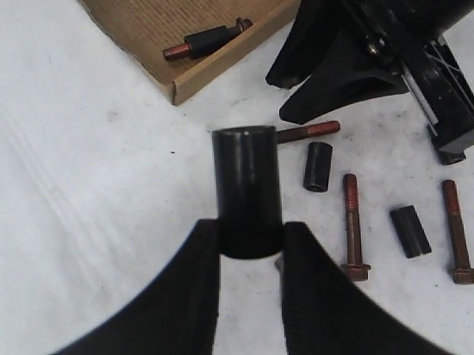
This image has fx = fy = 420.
true length of the sleeve - 34 mm
the sleeve - width - 17 mm
deeper object, the box vs the sleeve - the box
